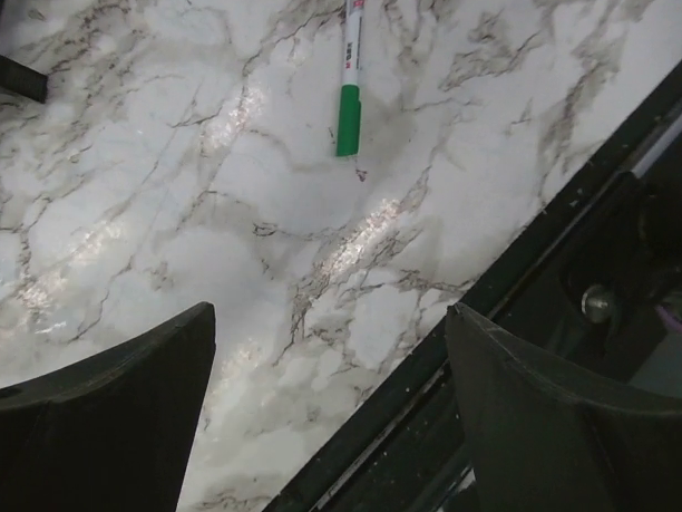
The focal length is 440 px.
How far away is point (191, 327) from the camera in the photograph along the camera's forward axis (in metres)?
0.12

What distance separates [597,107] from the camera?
0.33 meters

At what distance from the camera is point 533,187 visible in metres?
0.31

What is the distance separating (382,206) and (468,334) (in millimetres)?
158

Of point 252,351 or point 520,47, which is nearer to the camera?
point 252,351

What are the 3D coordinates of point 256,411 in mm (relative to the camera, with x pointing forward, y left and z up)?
(257, 50, -91)

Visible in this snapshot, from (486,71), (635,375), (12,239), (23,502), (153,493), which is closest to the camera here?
(23,502)

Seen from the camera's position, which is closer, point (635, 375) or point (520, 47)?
point (520, 47)

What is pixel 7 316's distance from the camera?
21.7 cm

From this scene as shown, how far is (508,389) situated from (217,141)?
0.673 ft

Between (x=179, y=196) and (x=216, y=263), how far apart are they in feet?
0.14

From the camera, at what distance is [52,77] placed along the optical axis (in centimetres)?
21.7

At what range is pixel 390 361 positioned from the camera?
0.28 metres

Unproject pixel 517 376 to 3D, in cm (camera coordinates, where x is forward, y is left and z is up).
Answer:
(8.7, -3.6, -2.4)

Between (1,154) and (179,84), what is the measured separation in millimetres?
92

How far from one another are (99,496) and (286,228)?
186 mm

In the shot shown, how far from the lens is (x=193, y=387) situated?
126 millimetres

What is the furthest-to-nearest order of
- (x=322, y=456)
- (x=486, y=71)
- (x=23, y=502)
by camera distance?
(x=486, y=71)
(x=322, y=456)
(x=23, y=502)

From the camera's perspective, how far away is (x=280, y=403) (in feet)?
0.86

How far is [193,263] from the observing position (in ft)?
0.80

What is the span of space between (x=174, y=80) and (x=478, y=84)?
19.2 centimetres

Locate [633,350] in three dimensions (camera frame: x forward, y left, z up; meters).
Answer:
(0.345, -0.237, -0.077)
